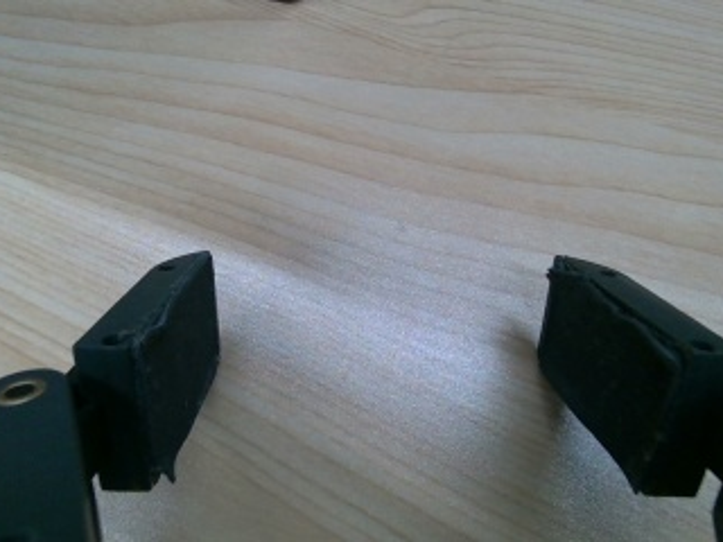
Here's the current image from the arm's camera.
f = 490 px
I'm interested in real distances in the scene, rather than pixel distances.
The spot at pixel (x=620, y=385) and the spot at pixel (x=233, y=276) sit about 3.1 inches from each other.
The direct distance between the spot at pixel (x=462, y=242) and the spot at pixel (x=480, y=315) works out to 0.7 inches.
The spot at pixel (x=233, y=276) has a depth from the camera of 4.5 inches.
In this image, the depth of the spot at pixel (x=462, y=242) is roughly 4.7 inches.
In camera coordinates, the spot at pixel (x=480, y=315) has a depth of 4.4 inches.
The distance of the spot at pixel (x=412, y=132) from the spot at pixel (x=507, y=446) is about 3.3 inches.
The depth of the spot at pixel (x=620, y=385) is 2.9 inches.
